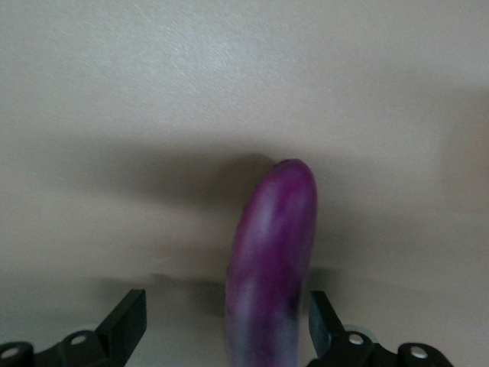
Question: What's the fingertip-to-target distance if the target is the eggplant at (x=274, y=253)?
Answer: 0.057 metres, roughly.

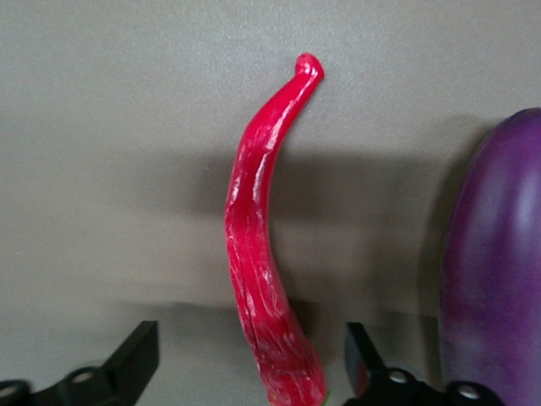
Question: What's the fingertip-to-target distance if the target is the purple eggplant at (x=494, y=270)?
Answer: 0.109 metres, roughly.

